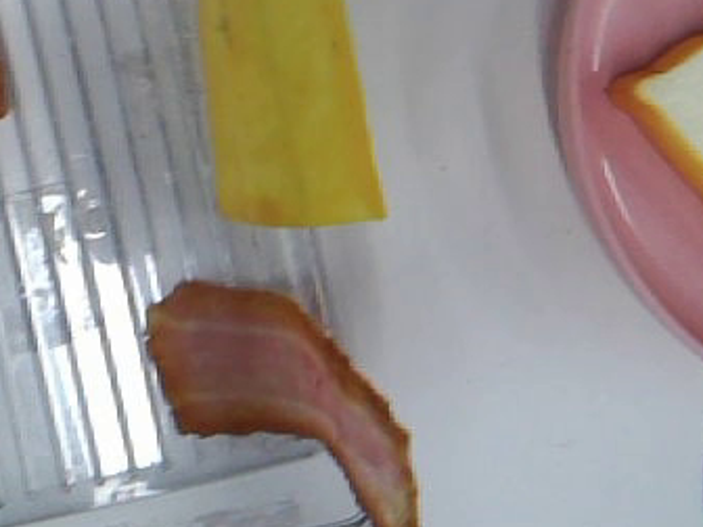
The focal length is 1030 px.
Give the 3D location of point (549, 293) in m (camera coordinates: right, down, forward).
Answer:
(0.067, 0.010, 0.356)

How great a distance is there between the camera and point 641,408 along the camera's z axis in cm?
36.6

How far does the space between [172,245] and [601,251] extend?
14.4 cm

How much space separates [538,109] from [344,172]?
0.10 meters

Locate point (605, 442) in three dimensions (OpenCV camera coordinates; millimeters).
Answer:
(86, 60, 366)

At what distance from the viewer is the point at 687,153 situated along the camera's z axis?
332mm

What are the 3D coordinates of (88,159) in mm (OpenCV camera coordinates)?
(-84, -33, 327)

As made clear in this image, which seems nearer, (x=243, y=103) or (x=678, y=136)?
(x=243, y=103)

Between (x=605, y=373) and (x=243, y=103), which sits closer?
(x=243, y=103)

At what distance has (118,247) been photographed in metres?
0.33

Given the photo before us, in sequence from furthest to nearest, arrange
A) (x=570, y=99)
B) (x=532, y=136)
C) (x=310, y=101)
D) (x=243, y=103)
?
(x=532, y=136) > (x=570, y=99) > (x=243, y=103) > (x=310, y=101)

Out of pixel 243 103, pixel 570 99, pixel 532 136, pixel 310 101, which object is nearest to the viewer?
pixel 310 101

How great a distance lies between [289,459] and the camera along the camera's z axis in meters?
0.35

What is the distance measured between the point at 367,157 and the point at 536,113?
98 mm

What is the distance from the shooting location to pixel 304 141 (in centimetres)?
27.9

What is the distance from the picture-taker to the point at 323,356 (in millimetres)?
300

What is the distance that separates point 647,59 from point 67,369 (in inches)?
8.48

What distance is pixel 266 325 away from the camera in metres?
0.34

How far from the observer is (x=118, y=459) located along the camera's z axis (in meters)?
0.34

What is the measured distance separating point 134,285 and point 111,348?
0.02 m

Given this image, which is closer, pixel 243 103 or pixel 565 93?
pixel 243 103

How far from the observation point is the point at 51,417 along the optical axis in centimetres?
33.6

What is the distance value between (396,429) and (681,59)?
0.16 meters
